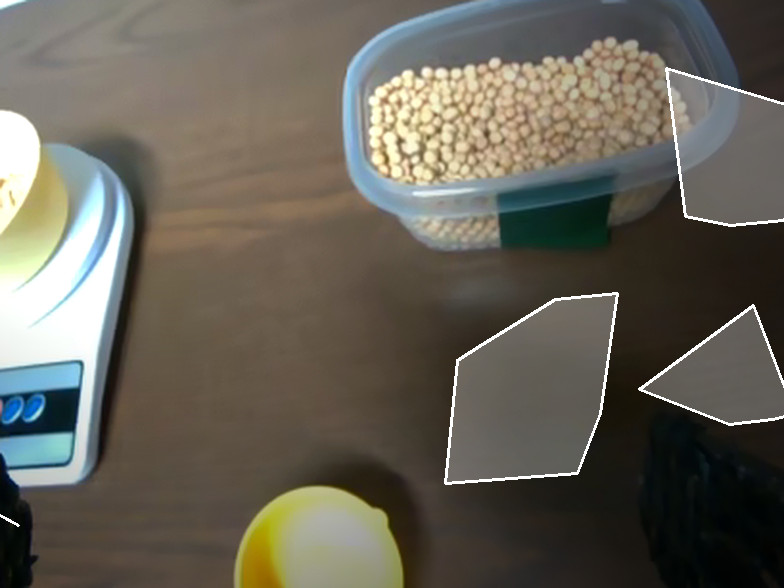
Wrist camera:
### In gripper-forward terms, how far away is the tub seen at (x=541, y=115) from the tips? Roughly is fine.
228 mm

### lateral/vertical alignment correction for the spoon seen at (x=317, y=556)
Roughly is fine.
right 2 mm, then down 136 mm

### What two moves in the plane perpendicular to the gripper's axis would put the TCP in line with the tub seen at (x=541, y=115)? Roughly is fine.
right 108 mm, then up 18 mm

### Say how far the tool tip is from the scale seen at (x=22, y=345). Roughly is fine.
301 mm

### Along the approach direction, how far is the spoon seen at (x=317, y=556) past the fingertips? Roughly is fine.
109 mm

